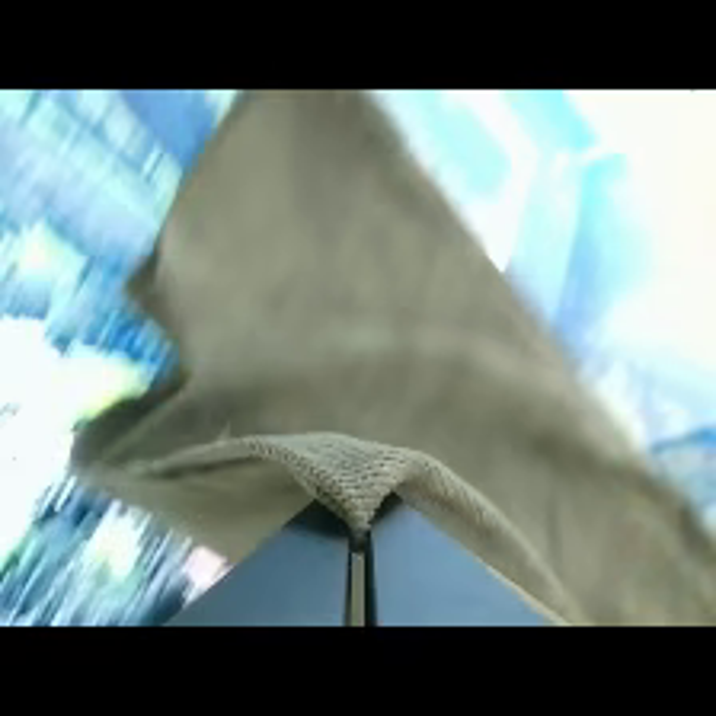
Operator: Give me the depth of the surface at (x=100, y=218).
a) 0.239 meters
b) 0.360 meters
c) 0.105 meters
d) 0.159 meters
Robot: b) 0.360 meters
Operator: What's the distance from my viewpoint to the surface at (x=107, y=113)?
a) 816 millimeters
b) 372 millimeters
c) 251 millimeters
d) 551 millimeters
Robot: b) 372 millimeters
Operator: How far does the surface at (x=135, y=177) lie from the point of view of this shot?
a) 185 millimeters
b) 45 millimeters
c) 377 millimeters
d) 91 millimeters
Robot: c) 377 millimeters
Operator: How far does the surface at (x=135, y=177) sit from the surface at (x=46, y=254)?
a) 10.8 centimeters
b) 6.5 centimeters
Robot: b) 6.5 centimeters
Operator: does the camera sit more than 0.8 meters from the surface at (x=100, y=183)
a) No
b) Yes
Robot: a) No
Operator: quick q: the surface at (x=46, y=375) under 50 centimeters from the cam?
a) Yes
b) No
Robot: a) Yes
